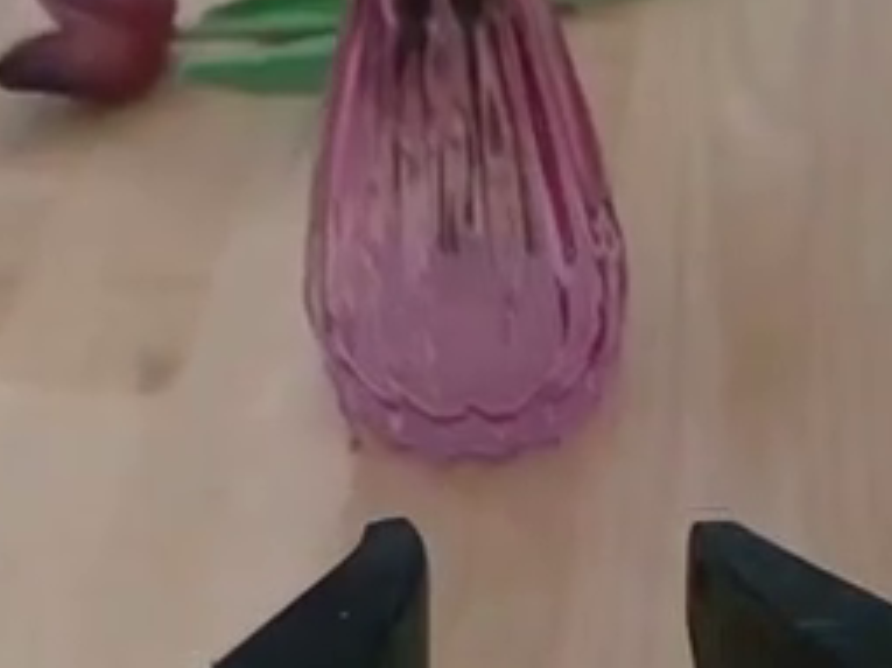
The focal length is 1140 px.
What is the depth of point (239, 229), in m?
0.283
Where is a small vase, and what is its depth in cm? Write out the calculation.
Pixel: (463, 215)
Edge pixels: (327, 108), (585, 108)
Apparent size = 585 - 327 = 258 px
Actual size ~ 4.7 cm
Distance from the camera = focal length * actual size / apparent size = 1140 * 4.7 / 258 = 20.8 cm
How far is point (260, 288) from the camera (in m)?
0.272
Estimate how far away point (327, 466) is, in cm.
24.3
